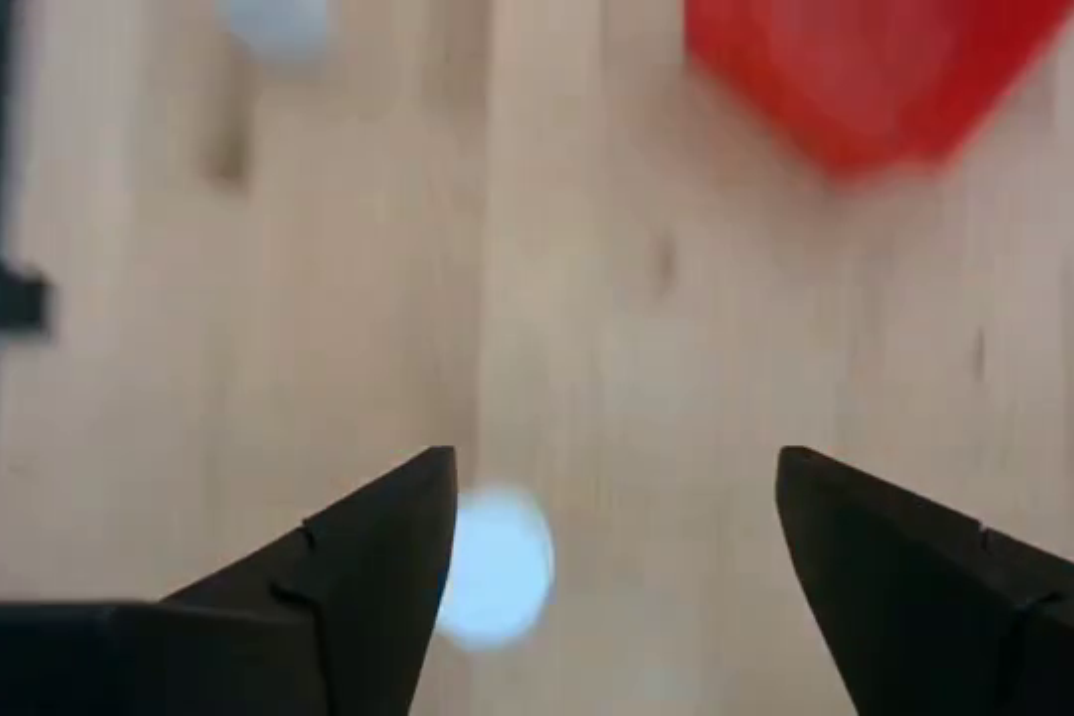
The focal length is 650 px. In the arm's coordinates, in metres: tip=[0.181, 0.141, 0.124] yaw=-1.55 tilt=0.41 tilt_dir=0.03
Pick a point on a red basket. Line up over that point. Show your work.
Red basket: pixel (824, 52)
Spot straight below the gripper: (581, 430)
Offset right in the picture ≈ 0.086 m
Offset up in the picture ≈ 0.137 m
Picture right, in the arm's axes = (cos(yaw), sin(yaw)) = (cos(-1.55), sin(-1.55)) = (0.021, -1.000)
Picture up, in the arm's axes = (-sin(yaw), cos(yaw)) = (1.000, 0.021)
Move = offset right · picture right + offset up · picture up = 0.086 · (0.021, -1.000) + 0.137 · (1.000, 0.021) = (0.139, -0.083) m
New position = tip + move = (0.181, 0.141) + (0.139, -0.083) = (0.320, 0.058) m
Distance to move = √(0.139² + (-0.083)²) = 0.162 m
Lined up already (within 0.02 m)? 0.162 ≥ 0.02, so no
